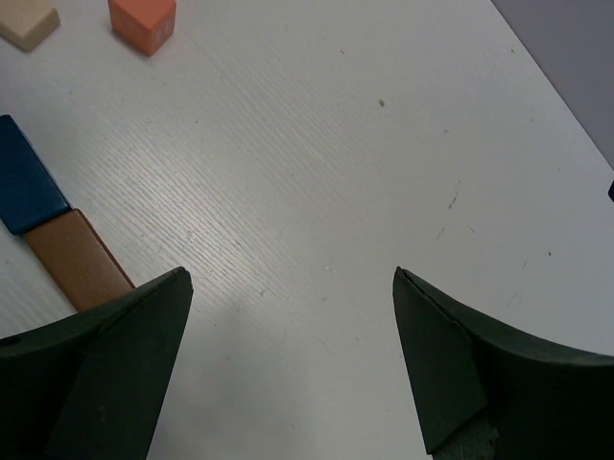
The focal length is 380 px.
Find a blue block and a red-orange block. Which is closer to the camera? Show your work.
Blue block: pixel (33, 200), depth: about 19.6 cm
Red-orange block: pixel (144, 21), depth: about 23.2 cm
Compare the depths: 19.6 < 23.2
Answer: blue block
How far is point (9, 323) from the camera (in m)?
0.206
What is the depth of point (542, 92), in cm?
42.6
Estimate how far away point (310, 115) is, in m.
0.302
